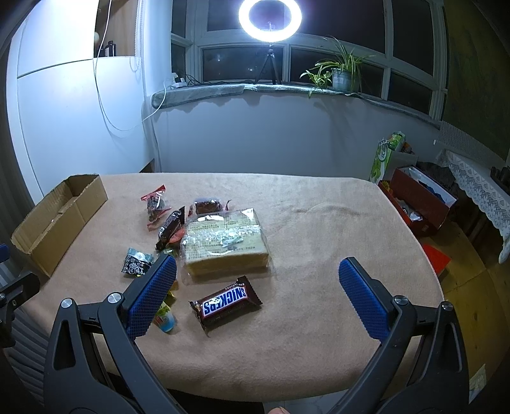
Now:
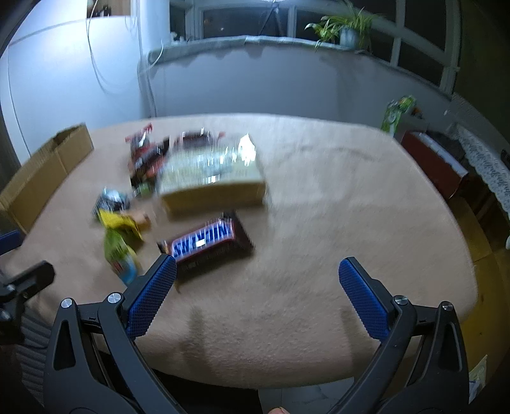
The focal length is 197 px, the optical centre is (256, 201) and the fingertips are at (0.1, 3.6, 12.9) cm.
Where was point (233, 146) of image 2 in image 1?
[241, 221]
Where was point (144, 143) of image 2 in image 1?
[160, 204]
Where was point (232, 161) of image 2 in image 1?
[242, 236]
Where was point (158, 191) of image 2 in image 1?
[184, 259]
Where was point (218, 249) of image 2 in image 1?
[236, 306]
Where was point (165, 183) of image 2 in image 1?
[189, 253]
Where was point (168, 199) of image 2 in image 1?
[193, 266]
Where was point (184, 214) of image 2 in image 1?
[206, 277]
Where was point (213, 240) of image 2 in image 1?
[232, 299]
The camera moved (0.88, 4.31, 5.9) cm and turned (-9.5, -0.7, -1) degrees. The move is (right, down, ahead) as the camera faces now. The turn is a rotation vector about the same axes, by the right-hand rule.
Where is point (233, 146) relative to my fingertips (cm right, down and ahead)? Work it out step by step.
Same point in image 1: (241, 221)
Lens distortion: small
Without the rotation = (241, 221) rotated by (9.5, 0.7, 1) degrees = (243, 188)
Shift in y = 188 - 146 = 42 px
Pixels from centre = 188 - 201 = -13 px
Depth = (focal length * move down - pixels from centre * move ahead) / shift = (197 * 4.31 - (-13) * 5.9) / 42 = (849.07 - (-76.7)) / 42 = 925.77 / 42 = 22.0 cm
Right of the camera ≈ -2.6 cm
Down from the camera ≈ -6.3 cm
Offset = (right, down, depth) - fingertips = (-2.6, -6.3, 22.0) - (0.1, 3.6, 12.9) = (-2.7, -9.9, 9.1) cm
Between the fingers? no
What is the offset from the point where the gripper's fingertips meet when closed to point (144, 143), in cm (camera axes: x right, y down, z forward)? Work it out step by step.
Same point in image 1: (160, 204)
Lens distortion: too large to triangulate
Depth by eye ≈ 26.6 cm
Right of the camera ≈ -17.7 cm
Down from the camera ≈ -9.2 cm
Offset = (right, down, depth) - fingertips = (-17.7, -9.2, 26.6) - (0.1, 3.6, 12.9) = (-17.8, -12.8, 13.7) cm
Between the fingers? no
